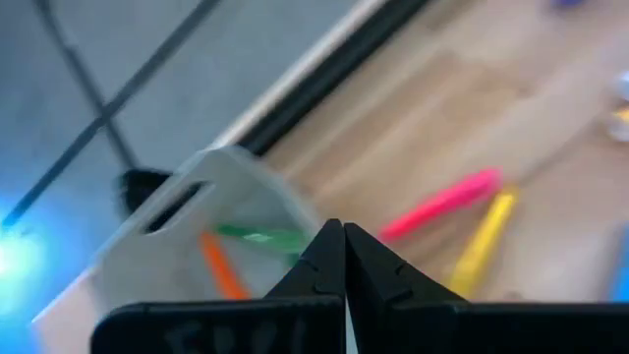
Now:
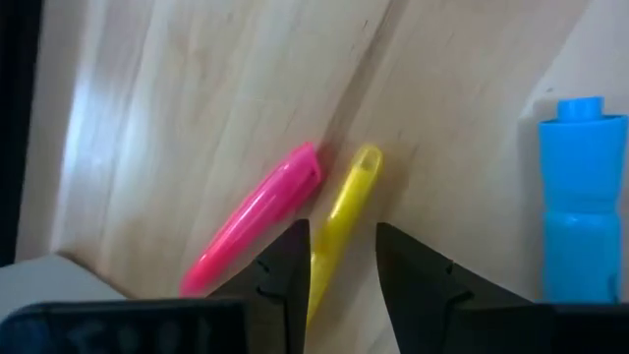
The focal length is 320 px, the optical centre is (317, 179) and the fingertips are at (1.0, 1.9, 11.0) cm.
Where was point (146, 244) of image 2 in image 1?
[358, 200]
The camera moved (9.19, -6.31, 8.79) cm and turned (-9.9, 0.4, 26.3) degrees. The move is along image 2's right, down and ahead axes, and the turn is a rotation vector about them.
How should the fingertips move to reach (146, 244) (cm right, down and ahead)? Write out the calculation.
Same point in image 1: (358, 200)
Lens distortion: small
Without the rotation = (358, 200) rotated by (9.9, -0.4, -26.3) degrees = (349, 126)
Shift in x = 349 − 146 = 203 px
Pixels from centre = 349 − 317 = 32 px
Depth = (focal length × move right − pixels from centre × move ahead) / shift = (320 × 9.19 − 32 × 8.79) / 203 = (2940.8 − 281.28) / 203 = 2659.52 / 203 = 13.1 cm
Right of the camera = (x − centre x) × depth / focal length = (146 − 317) × 13.1 / 320 = -7.0 cm
Down from the camera = (y − centre y) × depth / focal length = (244 − 179) × 13.1 / 320 = 2.7 cm
From the fingertips = (right, down, depth) − fingertips = (-7.0, 2.7, 13.1) − (1.0, 1.9, 11.0) = (-8.0, 0.8, 2.1) cm
Between the fingers? no
